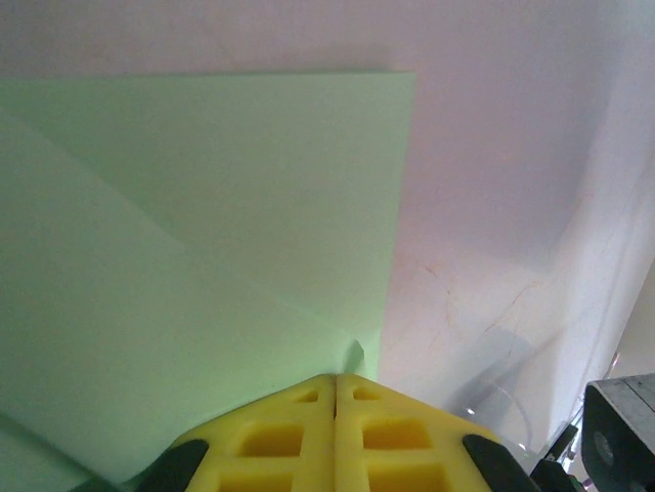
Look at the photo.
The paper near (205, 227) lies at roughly 5.8cm from the camera.
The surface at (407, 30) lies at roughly 7.3cm from the camera.
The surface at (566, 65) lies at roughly 12.6cm from the camera.
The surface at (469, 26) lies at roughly 8.5cm from the camera.
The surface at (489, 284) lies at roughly 14.1cm from the camera.
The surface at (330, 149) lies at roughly 6.9cm from the camera.
